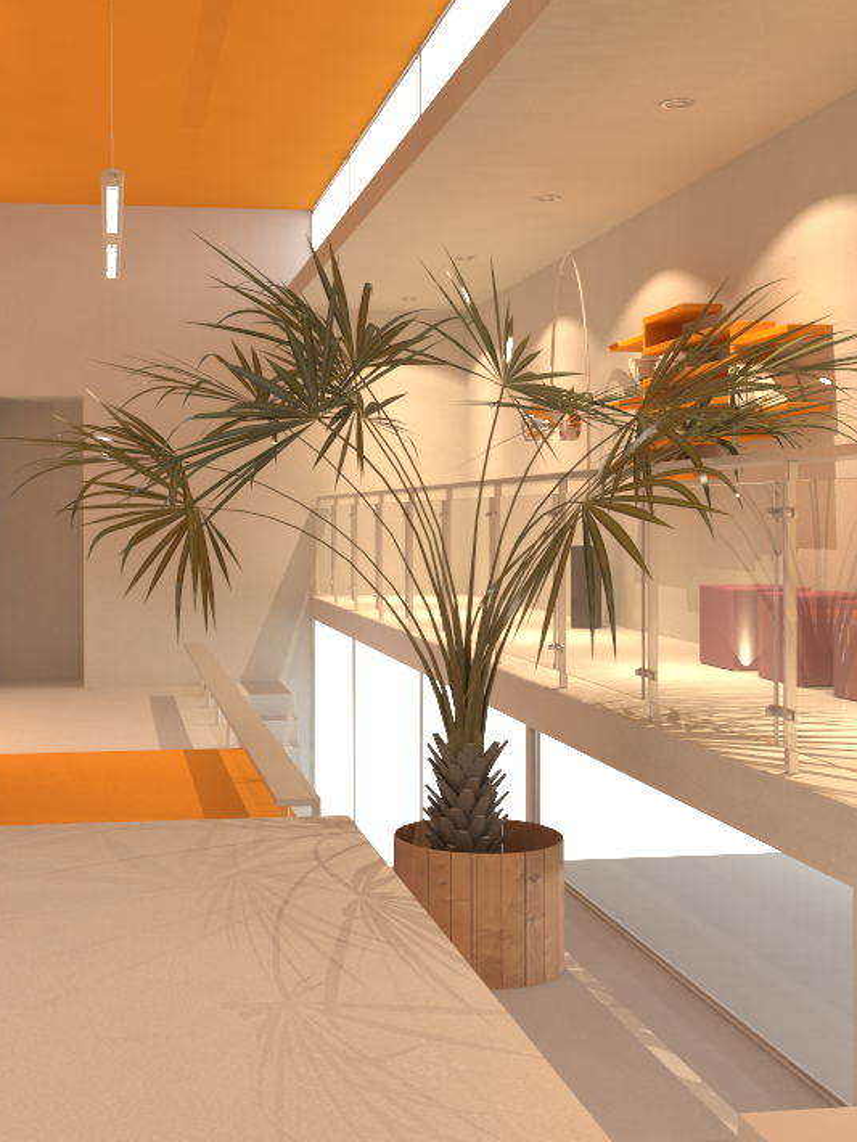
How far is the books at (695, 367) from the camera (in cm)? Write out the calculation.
Opposite edges: (658, 363), (715, 364)
Physical size ≈ 31.5 cm
Size in pixels = √((715 − 658)² + (364 − 363)²) = 57 px
Focal length ≈ 1430 px
Depth = focal length × physical size / size in pixels = 1430 × 31.5 / 57 = 790.3 cm
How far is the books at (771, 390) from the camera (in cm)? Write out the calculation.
Opposite edges: (746, 396), (788, 396)
Physical size ≈ 20.2 cm
Size in pixels = 788 − 746 = 42 px
Depth = focal length × physical size / size in pixels = 1430 × 20.2 / 42 = 687.8 cm
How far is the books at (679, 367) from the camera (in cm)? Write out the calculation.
Opposite edges: (656, 365), (706, 367)
Physical size ≈ 27.3 cm
Size in pixels = √((706 − 656)² + (367 − 365)²) = 50 px
Depth = focal length × physical size / size in pixels = 1430 × 27.3 / 50 = 780.8 cm
